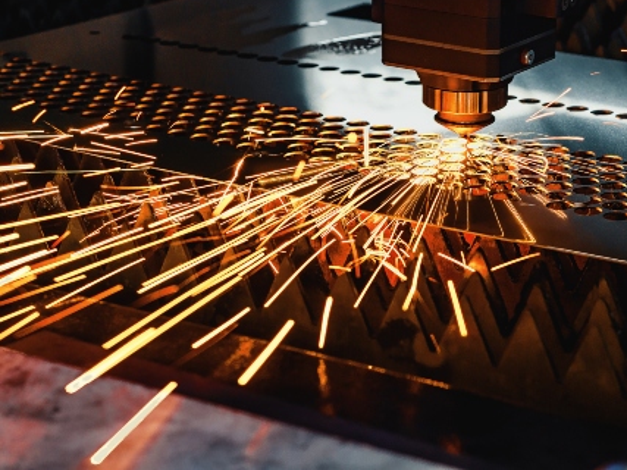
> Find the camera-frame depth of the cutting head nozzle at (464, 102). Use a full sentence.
Judging by eye, the cutting head nozzle at (464, 102) is 0.83 m from the camera.
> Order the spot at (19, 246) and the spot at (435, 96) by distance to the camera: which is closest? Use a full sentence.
Of the spot at (19, 246) and the spot at (435, 96), nearest the camera position is the spot at (435, 96).
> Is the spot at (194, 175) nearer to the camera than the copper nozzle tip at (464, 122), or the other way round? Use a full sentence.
When the copper nozzle tip at (464, 122) and the spot at (194, 175) are compared by distance to the camera, the closer is the copper nozzle tip at (464, 122).
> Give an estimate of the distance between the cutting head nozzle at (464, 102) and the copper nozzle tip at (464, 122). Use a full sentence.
The straight-line distance between the cutting head nozzle at (464, 102) and the copper nozzle tip at (464, 122) is 0.02 m.
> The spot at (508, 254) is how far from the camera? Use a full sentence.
The distance between the lens and the spot at (508, 254) is 0.93 m.
